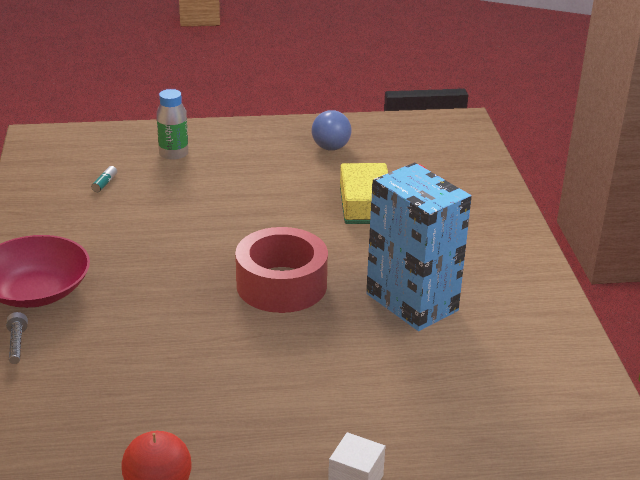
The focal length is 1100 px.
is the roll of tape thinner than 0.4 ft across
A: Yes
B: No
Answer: A
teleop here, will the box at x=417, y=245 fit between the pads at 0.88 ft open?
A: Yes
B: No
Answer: A
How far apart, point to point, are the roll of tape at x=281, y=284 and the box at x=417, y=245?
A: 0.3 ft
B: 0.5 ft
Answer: B
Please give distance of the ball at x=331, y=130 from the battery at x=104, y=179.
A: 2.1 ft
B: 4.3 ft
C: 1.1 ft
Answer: C
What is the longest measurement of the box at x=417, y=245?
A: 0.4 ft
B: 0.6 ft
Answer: B
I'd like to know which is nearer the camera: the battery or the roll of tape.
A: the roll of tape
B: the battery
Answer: A
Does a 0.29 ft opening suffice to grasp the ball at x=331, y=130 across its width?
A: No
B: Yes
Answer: B
